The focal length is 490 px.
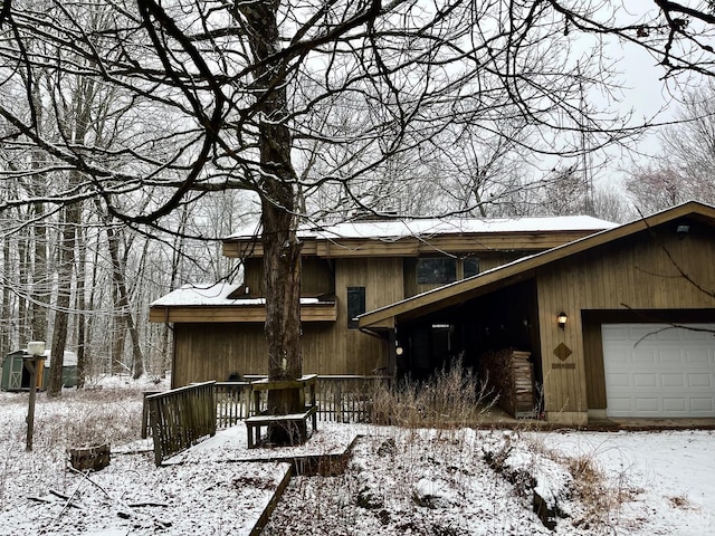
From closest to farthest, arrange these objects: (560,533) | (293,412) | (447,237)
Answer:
(560,533)
(293,412)
(447,237)

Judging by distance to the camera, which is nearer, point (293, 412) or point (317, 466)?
point (317, 466)

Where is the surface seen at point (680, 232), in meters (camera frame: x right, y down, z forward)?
(6.25, -0.68, 9.55)

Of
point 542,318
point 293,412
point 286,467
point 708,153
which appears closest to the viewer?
point 286,467

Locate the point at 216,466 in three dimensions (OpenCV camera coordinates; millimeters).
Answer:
(-1745, 2448, 6109)

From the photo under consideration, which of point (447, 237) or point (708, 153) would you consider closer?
point (447, 237)

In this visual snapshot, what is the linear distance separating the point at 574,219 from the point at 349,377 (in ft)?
32.6

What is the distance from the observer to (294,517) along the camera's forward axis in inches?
195

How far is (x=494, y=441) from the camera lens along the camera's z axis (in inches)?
269

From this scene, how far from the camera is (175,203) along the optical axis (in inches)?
78.8

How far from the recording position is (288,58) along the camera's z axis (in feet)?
8.30

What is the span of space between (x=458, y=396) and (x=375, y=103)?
188 inches

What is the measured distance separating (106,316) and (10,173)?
25.5 m

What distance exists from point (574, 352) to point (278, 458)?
246 inches

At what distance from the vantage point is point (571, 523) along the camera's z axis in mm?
4988

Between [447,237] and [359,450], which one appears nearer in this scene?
[359,450]

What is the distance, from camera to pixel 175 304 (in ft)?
46.0

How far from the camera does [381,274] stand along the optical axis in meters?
14.8

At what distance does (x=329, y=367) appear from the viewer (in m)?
14.3

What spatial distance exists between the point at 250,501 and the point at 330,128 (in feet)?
15.1

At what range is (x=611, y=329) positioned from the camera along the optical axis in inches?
409

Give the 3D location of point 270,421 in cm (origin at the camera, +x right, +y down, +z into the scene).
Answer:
(-121, 214, 689)

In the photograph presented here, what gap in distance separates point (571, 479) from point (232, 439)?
15.9 ft
